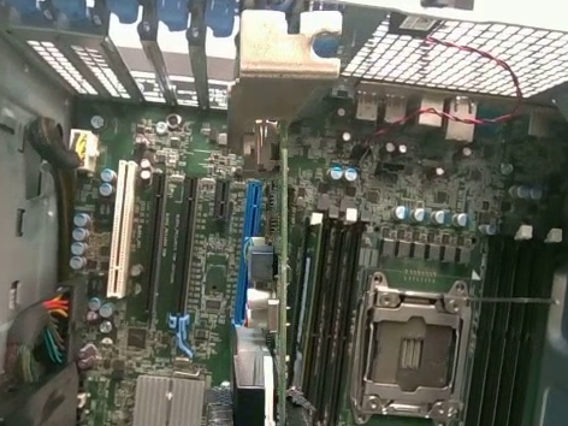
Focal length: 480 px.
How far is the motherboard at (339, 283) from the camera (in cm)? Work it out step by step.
Real size ≈ 31.7 cm
Endpoints: (70, 265), (547, 298)
Size in the image = √((547 − 70)² + (298 − 265)²) = 478 px
Distance = focal length × real size / size in the image = 480 × 31.7 / 478 = 31.8 cm
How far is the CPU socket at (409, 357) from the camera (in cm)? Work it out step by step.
Real size ≈ 8.3 cm
Endpoints: (403, 415), (416, 292)
Size in the image = √((416 − 403)² + (415 − 292)²) = 124 px
Distance = focal length × real size / size in the image = 480 × 8.3 / 124 = 32.1 cm
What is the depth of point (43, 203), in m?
0.276
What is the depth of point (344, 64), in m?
0.205
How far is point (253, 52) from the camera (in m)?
0.108
